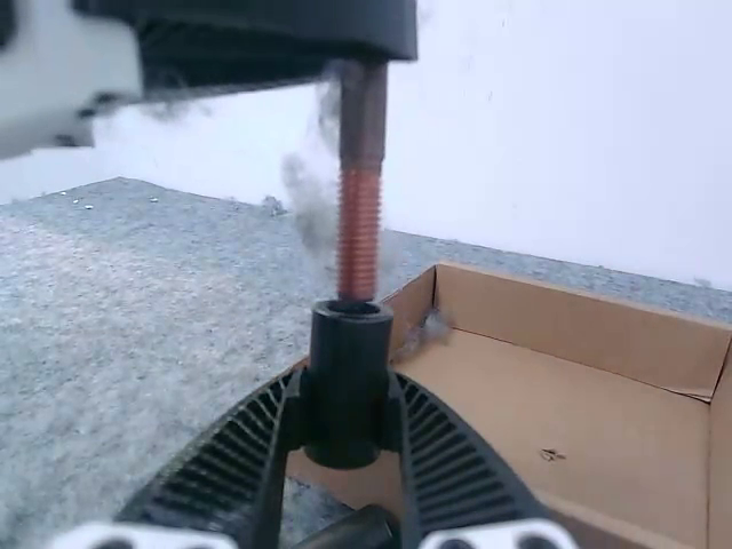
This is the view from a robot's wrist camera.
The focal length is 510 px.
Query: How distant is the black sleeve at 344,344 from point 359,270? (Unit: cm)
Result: 1.7 centimetres
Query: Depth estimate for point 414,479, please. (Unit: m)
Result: 0.087 metres
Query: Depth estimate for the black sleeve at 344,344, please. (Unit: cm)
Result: 11.2 centimetres
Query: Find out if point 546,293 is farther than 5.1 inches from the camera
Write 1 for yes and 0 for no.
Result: 1
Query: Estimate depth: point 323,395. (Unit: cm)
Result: 11.6 centimetres
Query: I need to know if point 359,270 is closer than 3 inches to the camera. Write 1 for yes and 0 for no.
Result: 0
